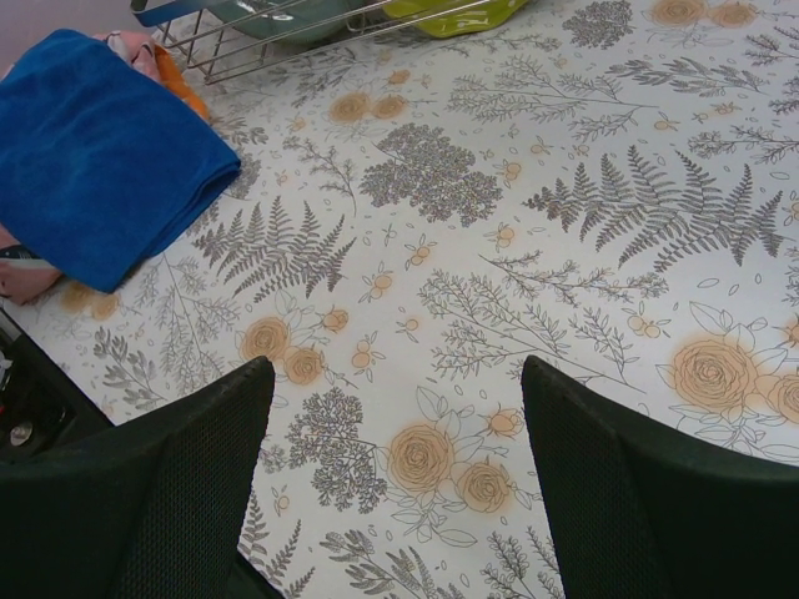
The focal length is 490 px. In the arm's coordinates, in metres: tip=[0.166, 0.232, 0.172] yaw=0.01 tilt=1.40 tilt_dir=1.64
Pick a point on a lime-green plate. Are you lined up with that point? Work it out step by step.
Lime-green plate: at (481, 18)
Spot straight below the gripper: (478, 468)
Offset right in the picture ≈ 0.035 m
Offset up in the picture ≈ 0.392 m
Picture right, in the arm's axes = (cos(yaw), sin(yaw)) = (cos(0.01), sin(0.01)) = (1.000, 0.010)
Picture up, in the arm's axes = (-sin(yaw), cos(yaw)) = (-0.010, 1.000)
Move = offset right · picture right + offset up · picture up = 0.035 · (1.000, 0.010) + 0.392 · (-0.010, 1.000) = (0.031, 0.392) m
Target = tip + move = (0.166, 0.232) + (0.031, 0.392) = (0.197, 0.624) m
Distance to move = √(0.031² + 0.392²) = 0.393 m
Lined up (within 0.02 m)? 0.393 ≥ 0.02, so no
